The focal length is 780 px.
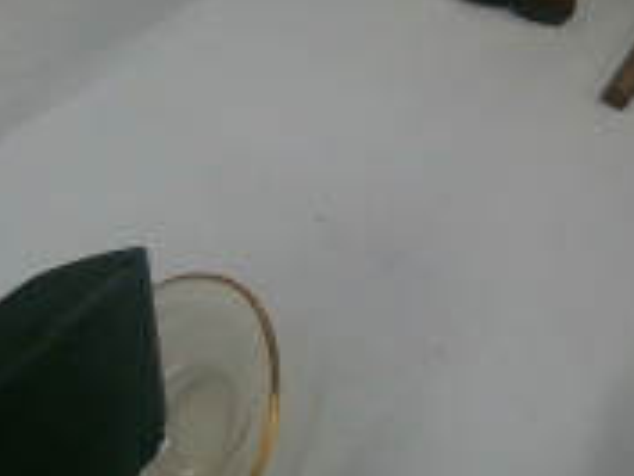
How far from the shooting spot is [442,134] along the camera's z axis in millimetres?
188

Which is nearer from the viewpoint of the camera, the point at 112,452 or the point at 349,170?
the point at 112,452

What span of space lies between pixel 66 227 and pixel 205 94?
4.7 centimetres

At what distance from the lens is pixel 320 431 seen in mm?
141

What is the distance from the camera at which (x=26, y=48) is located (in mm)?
202

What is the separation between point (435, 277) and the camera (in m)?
0.161

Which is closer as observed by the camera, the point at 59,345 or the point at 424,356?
the point at 59,345

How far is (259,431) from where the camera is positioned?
5.53 inches

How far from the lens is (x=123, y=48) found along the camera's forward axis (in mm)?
204

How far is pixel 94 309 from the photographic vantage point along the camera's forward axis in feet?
0.252

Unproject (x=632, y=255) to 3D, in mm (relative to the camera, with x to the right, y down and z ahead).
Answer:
(70, 4, 165)

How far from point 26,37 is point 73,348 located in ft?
0.497

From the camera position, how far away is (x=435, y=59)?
0.674ft

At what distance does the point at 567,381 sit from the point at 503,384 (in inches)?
0.51

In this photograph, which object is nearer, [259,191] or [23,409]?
[23,409]

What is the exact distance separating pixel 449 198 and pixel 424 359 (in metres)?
0.042

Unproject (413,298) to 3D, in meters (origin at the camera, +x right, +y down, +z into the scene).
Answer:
(0.020, 0.012, 0.158)
